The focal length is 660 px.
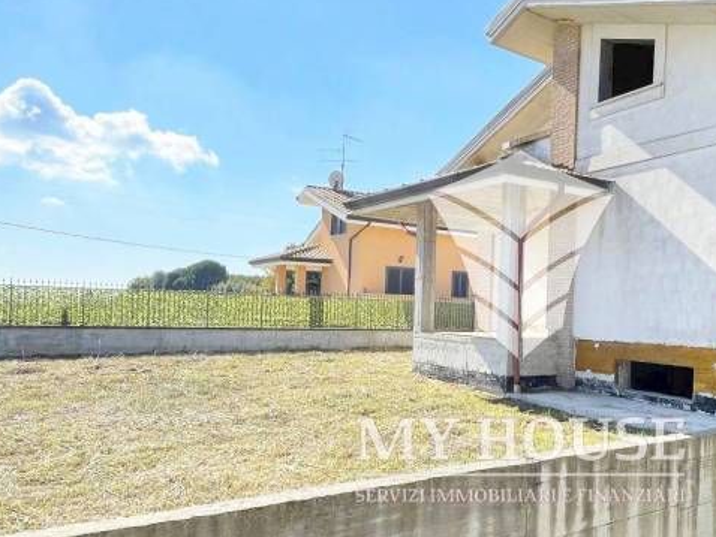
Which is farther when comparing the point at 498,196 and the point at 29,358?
the point at 29,358

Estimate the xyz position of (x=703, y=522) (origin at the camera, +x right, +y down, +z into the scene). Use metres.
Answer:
(3.31, 2.46, 5.59)

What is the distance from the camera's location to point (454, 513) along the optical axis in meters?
4.50

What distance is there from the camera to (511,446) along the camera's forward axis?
5739 millimetres

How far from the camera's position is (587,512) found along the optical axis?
5038 millimetres

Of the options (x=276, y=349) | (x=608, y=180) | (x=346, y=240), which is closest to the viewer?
(x=608, y=180)

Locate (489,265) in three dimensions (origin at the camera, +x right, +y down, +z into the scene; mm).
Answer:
(2045, -48, 9940)

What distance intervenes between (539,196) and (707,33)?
3.04 meters

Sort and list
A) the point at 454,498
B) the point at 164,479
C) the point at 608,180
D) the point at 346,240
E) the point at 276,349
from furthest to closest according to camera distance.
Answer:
the point at 346,240 > the point at 276,349 > the point at 608,180 > the point at 164,479 > the point at 454,498

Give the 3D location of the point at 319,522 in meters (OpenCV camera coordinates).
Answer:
(-0.21, 1.57, 4.08)

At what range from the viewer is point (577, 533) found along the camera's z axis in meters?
4.99

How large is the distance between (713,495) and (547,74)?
715 centimetres

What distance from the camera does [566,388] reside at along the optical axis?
8885 mm

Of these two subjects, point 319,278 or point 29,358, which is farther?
point 319,278

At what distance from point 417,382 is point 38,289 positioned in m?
7.10

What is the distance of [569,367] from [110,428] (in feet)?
18.8

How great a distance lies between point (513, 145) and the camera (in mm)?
12217

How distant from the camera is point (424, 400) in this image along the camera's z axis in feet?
26.8

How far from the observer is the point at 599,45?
30.1 ft

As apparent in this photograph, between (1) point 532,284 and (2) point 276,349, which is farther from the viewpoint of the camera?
(2) point 276,349

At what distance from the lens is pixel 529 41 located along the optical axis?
34.6 feet

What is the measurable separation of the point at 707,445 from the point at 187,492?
4483mm

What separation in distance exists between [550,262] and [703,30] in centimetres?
368
